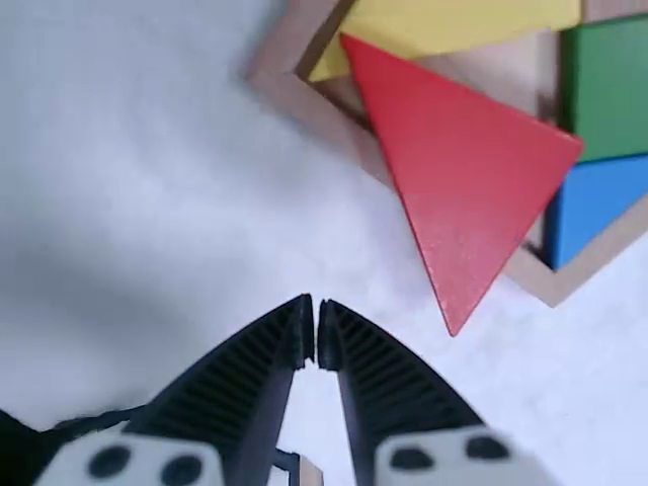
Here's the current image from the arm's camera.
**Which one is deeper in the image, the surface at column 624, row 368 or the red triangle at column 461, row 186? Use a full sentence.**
Of the red triangle at column 461, row 186 and the surface at column 624, row 368, the one sitting further away is the surface at column 624, row 368.

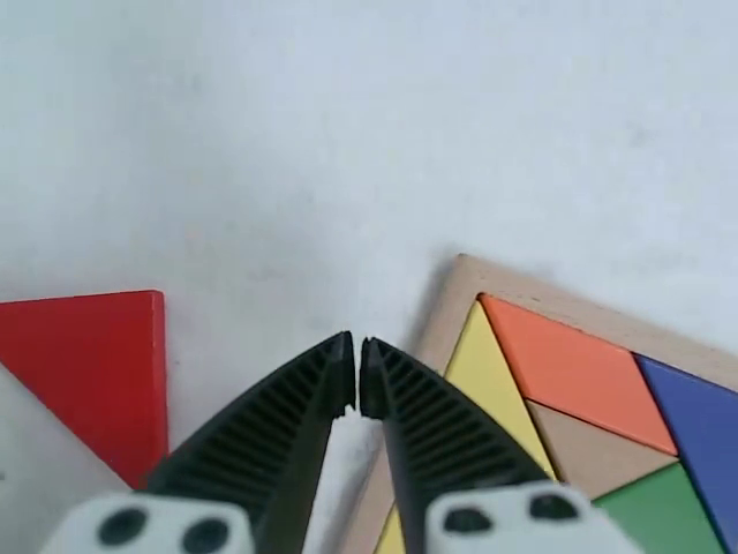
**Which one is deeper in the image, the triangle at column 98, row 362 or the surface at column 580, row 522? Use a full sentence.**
Of the surface at column 580, row 522 and the triangle at column 98, row 362, the one sitting further away is the triangle at column 98, row 362.

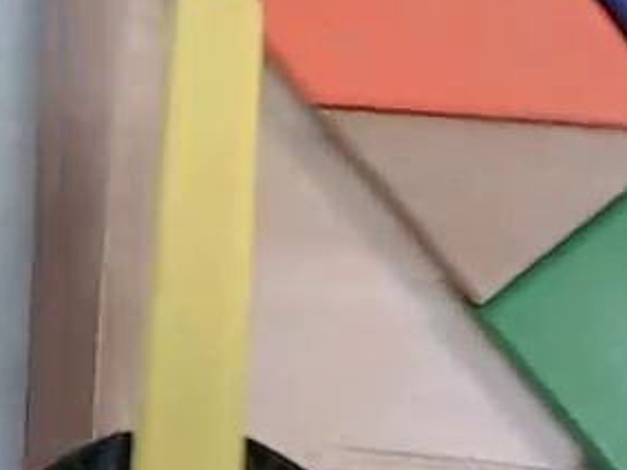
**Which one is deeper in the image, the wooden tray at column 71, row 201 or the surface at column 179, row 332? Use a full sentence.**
Of the surface at column 179, row 332 and the wooden tray at column 71, row 201, the one sitting further away is the wooden tray at column 71, row 201.

